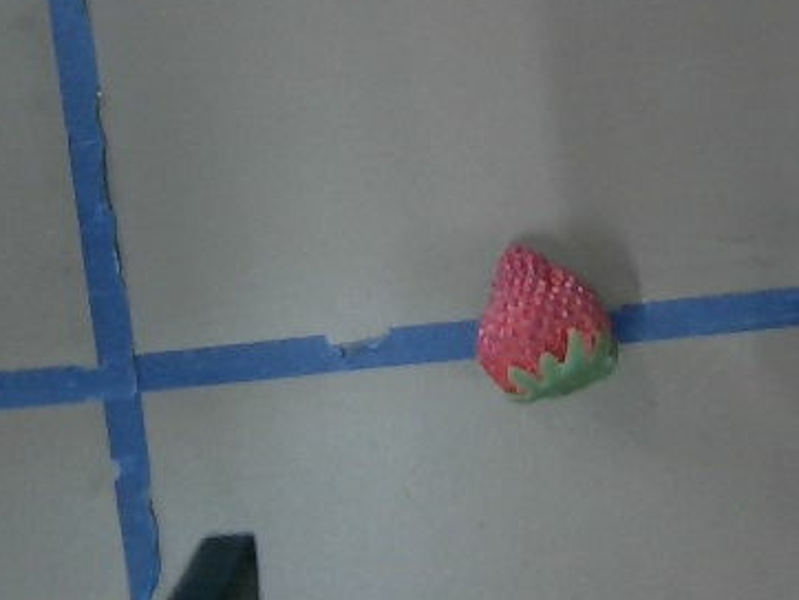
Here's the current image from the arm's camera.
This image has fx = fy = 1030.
What's the left-right, up-down, front-back correction to get the jaws on the strawberry seen at [544, 325]? Measure in metres. Format: JSON Use signs: + is right and up and forward. Answer: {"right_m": 0.000, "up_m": 0.019, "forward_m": 0.071}
